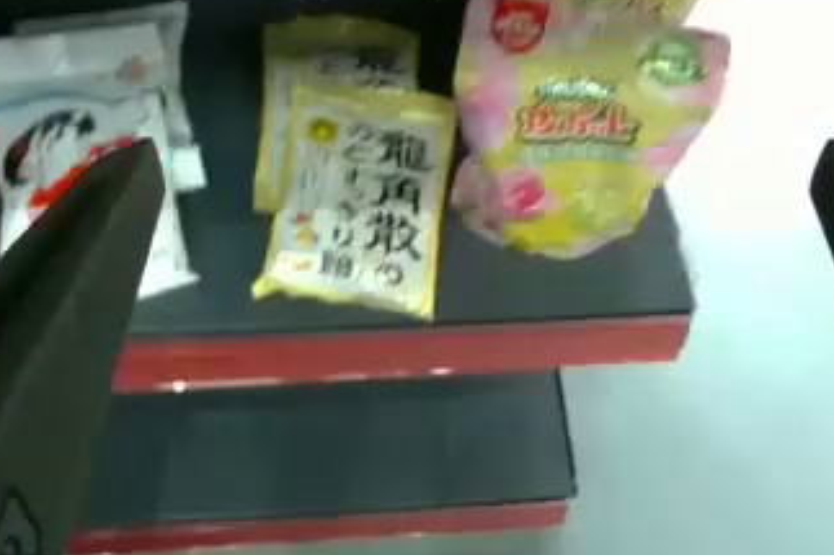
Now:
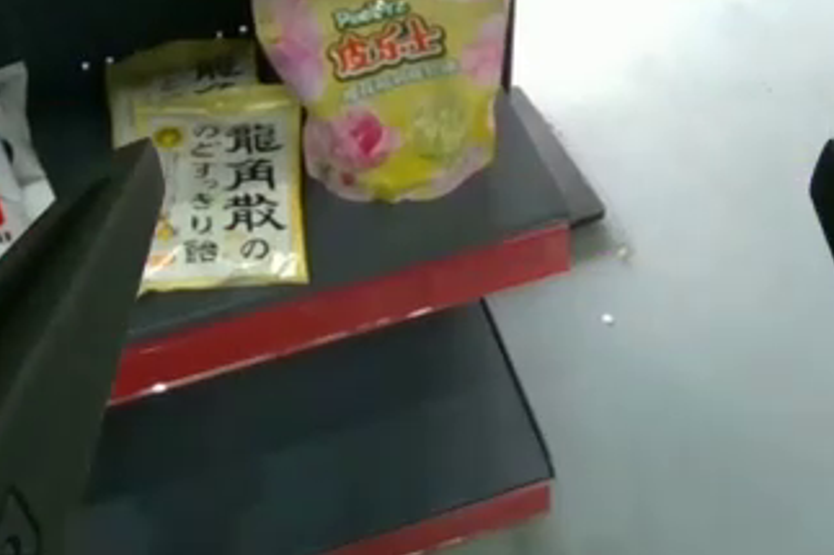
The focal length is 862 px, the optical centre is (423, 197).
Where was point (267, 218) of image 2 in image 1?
[406, 244]
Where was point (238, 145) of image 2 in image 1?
[389, 156]
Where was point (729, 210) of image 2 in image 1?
[795, 265]
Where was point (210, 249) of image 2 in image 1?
[346, 263]
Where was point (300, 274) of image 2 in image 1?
[426, 310]
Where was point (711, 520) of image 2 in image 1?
out of view
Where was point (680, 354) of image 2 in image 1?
[713, 399]
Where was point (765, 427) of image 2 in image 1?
[775, 489]
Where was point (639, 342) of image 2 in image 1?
[677, 376]
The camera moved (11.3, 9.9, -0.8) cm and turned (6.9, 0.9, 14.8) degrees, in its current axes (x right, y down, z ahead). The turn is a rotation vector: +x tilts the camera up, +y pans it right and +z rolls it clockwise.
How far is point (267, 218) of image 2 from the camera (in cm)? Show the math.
In image 1: (406, 244)
Lens distortion: small
With the camera's turn undone = (406, 244) rotated by (-6.9, -0.9, -14.8) degrees = (418, 353)
Parallax in x = 418 - 267 = 151 px
Pixels from centre = 418 - 423 = -5 px
Depth = (focal length * move right - pixels from centre * move ahead) / parallax = (862 * 11.3 - (-5) * (-0.8)) / 151 = (9740.6 - 4) / 151 = 9736.6 / 151 = 64.5 cm
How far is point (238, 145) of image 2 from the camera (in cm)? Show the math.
In image 1: (389, 156)
Lens distortion: small
With the camera's turn undone = (389, 156) rotated by (-6.9, -0.9, -14.8) degrees = (379, 271)
Parallax in x = 379 - 238 = 141 px
Pixels from centre = 379 - 423 = -44 px
Depth = (focal length * move right - pixels from centre * move ahead) / parallax = (862 * 11.3 - (-44) * (-0.8)) / 141 = (9740.6 - 35.2) / 141 = 9705.4 / 141 = 68.8 cm
